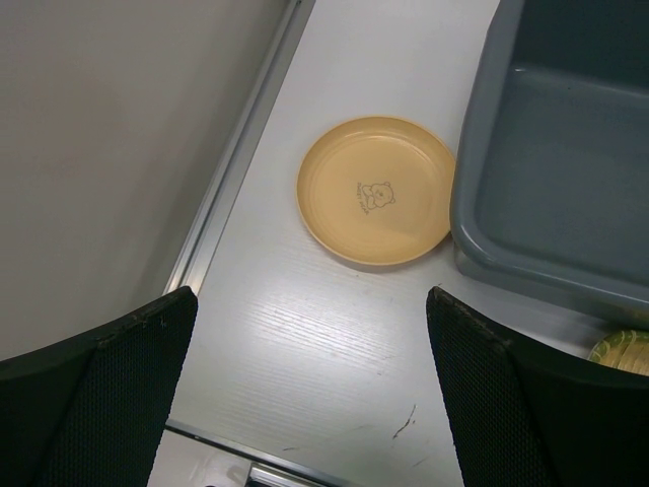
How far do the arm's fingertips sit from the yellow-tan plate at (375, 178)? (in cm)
37.3 cm
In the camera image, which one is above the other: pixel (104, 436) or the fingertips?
the fingertips
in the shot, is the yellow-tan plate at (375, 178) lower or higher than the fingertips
higher
